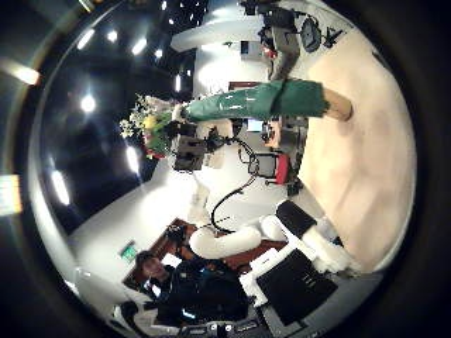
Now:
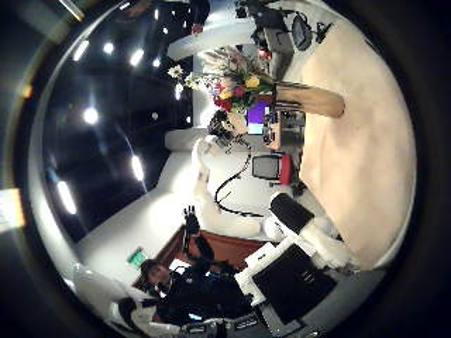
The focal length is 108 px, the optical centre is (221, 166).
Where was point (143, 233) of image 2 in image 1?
[136, 224]
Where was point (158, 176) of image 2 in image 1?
[153, 168]
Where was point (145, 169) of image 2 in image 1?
[141, 161]
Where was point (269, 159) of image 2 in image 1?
[268, 158]
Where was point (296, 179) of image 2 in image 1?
[292, 179]
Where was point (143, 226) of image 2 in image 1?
[136, 218]
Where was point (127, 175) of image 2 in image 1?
[122, 166]
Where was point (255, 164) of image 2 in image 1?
[253, 161]
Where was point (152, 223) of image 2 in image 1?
[146, 215]
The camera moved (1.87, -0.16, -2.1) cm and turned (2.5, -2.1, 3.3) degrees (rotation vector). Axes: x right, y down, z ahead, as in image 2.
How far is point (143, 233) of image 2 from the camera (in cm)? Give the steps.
Same point in image 1: (136, 224)
Lens distortion: too large to triangulate
Estimated depth ≈ 147.5 cm
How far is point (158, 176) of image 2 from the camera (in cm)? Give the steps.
Same point in image 1: (153, 168)
Lens distortion: too large to triangulate
Estimated depth ≈ 342.4 cm
